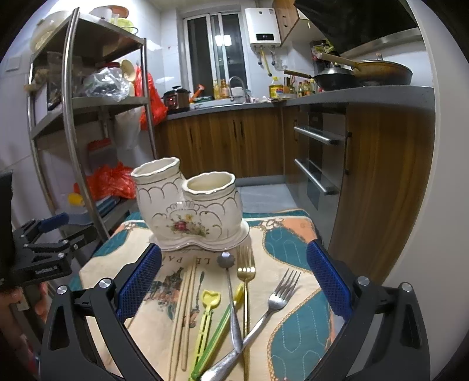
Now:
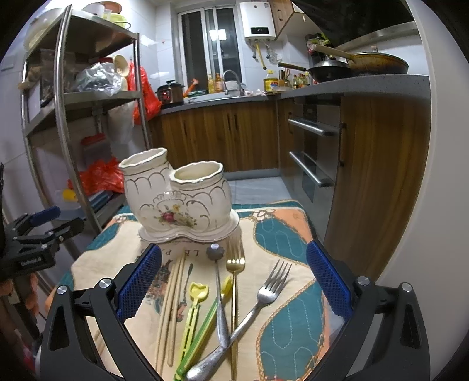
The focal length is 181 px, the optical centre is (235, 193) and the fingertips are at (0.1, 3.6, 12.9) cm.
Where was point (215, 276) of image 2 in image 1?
[227, 284]
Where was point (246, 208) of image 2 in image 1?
[254, 217]
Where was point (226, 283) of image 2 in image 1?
[238, 290]
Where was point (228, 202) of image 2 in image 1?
[239, 212]
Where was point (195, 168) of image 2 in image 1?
[207, 178]
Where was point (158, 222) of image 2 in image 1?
[170, 231]
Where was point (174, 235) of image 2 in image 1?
[186, 244]
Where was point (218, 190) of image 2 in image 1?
[230, 201]
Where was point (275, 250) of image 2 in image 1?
[284, 258]
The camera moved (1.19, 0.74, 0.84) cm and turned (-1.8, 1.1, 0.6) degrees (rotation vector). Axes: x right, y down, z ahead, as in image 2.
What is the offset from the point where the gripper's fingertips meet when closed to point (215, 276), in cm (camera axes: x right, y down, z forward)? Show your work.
In image 1: (227, 284)
Lens distortion: small
Corrected for the turn = (227, 284) rotated by (1.8, -1.1, -0.6) degrees = (225, 277)
Disparity in x = 225 − 215 = 10 px
Pixels from centre = 225 − 235 = -10 px
Depth = (focal length × move right − pixels from centre × move ahead) ÷ disparity = (181 × 1.19 − (-10) × 0.84) ÷ 10 = (215.39 − (-8.4)) ÷ 10 = 223.79 ÷ 10 = 22.4 cm
Right of the camera ≈ -2.5 cm
Down from the camera ≈ 11.1 cm
From the fingertips = (right, down, depth) − fingertips = (-2.5, 11.1, 22.4) − (0.1, 3.6, 12.9) = (-2.6, 7.5, 9.5) cm
Between the fingers? no
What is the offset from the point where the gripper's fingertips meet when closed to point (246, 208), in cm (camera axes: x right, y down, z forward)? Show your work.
In image 1: (254, 217)
Lens distortion: small
Corrected for the turn = (254, 217) rotated by (1.8, -1.1, -0.6) degrees = (251, 211)
Disparity in x = 251 − 246 = 5 px, too small to triangulate
Estimated depth ≈ 37.0 cm
Right of the camera = (x − centre x) × depth ÷ focal length = (246 − 235) × 37.0 ÷ 181 = 2.2 cm
Down from the camera = (y − centre y) × depth ÷ focal length = (208 − 193) × 37.0 ÷ 181 = 3.1 cm
From the fingertips = (right, down, depth) − fingertips = (2.2, 3.1, 37.0) − (0.1, 3.6, 12.9) = (2.1, -0.5, 24.1) cm
Between the fingers? no
